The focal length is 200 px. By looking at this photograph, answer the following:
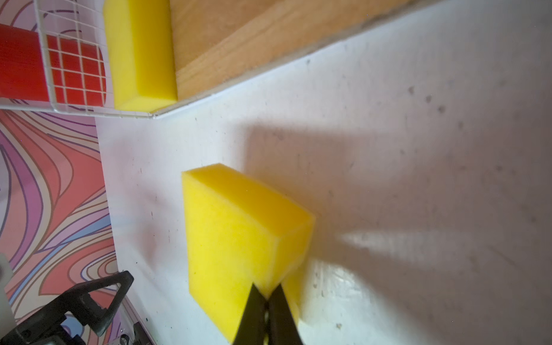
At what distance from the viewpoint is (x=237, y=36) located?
109 mm

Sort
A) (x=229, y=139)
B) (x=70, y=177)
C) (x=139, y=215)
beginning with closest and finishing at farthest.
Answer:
(x=229, y=139) < (x=139, y=215) < (x=70, y=177)

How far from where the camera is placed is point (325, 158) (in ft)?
0.324

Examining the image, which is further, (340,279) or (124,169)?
(124,169)

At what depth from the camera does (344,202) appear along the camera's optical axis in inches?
3.77

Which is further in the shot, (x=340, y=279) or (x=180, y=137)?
(x=180, y=137)

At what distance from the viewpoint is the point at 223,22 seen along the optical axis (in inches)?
4.48

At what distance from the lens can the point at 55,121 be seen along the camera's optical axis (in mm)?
450

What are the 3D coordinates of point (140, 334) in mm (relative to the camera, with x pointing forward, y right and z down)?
(377, -268, 301)

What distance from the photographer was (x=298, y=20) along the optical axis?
0.279ft

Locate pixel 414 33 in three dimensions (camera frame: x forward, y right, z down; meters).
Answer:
(0.072, 0.048, -0.045)

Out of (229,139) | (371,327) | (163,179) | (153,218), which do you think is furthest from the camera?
(153,218)

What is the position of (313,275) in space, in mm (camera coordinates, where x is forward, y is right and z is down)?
(112, 20, 54)

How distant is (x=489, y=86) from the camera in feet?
0.209

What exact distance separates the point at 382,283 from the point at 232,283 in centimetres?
6.9

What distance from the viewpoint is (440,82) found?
0.229 feet

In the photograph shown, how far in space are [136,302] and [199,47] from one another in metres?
0.493

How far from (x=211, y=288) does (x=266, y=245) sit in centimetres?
6.1

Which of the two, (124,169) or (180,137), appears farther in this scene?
(124,169)

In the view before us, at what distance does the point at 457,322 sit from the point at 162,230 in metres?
0.279

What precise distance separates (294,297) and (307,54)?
12.7cm

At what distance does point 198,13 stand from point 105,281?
289mm

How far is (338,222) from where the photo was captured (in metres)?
0.099
